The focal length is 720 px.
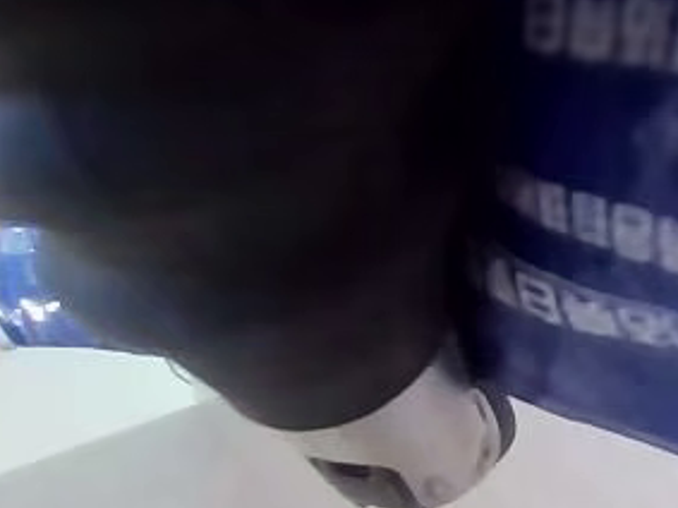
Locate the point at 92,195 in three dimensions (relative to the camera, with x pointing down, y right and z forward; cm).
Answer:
(-0.5, -2.1, 7.0)

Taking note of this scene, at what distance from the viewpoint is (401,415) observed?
0.088 m

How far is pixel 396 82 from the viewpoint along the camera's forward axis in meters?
0.070

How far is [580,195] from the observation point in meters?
0.069

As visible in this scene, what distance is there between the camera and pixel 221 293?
78 mm

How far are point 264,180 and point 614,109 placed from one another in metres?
0.032

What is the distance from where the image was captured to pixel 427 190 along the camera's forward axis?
78 millimetres

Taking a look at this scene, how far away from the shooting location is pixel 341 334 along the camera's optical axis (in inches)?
3.19

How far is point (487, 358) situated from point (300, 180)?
1.41 inches

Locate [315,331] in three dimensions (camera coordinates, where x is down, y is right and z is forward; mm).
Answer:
(9, -3, 80)

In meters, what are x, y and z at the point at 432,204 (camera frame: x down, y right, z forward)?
(-0.005, 0.010, 0.079)

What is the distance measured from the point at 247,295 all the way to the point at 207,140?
0.057ft

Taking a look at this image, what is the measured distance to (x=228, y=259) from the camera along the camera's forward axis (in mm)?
75

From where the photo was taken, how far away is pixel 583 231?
0.070 metres

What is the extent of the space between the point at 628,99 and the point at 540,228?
0.017 meters

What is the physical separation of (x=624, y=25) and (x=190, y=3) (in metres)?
0.033

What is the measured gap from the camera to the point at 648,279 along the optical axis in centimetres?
6.6

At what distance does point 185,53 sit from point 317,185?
1.7 centimetres
